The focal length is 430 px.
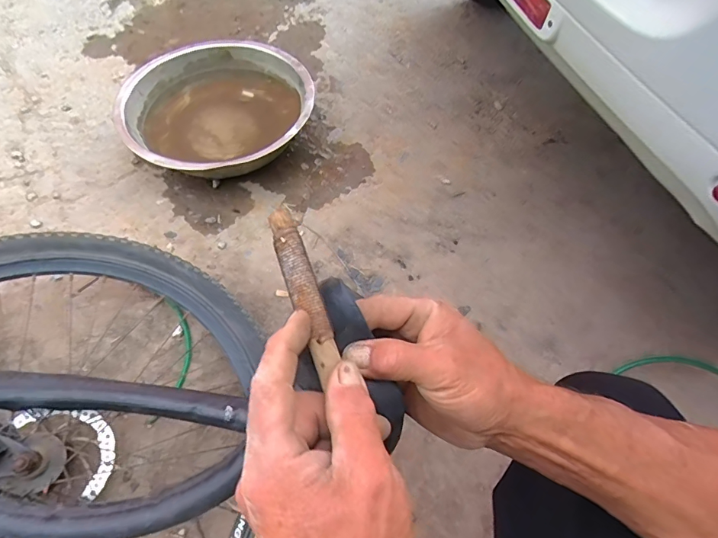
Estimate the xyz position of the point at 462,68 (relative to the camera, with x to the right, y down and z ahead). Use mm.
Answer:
(254, -496, 1057)

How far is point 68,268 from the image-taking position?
64.4 cm

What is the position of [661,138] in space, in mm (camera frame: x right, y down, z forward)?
(372, -161, 528)

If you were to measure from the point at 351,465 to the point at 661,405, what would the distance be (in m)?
0.363

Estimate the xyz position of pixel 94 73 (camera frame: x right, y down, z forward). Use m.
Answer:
(-0.650, -0.480, 1.051)

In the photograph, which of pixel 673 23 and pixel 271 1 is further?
pixel 271 1

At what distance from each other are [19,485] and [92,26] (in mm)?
1140

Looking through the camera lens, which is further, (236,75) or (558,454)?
(236,75)

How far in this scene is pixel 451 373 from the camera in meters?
0.247

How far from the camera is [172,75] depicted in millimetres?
967

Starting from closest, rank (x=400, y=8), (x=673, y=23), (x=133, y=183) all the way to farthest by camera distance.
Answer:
(x=673, y=23) → (x=133, y=183) → (x=400, y=8)

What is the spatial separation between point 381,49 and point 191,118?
506mm

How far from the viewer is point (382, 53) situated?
108.4 cm

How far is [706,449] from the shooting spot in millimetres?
288

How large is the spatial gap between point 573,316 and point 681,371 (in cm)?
18.2

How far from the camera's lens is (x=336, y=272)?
0.783 metres

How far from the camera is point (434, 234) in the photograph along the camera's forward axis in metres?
0.844

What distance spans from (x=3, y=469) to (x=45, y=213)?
1.777ft

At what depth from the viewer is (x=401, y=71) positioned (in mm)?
1058

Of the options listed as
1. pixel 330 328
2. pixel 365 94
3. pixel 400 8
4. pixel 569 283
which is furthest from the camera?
pixel 400 8

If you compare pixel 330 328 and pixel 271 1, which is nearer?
pixel 330 328

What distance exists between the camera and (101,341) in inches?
28.32

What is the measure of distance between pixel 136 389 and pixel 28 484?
0.156 metres
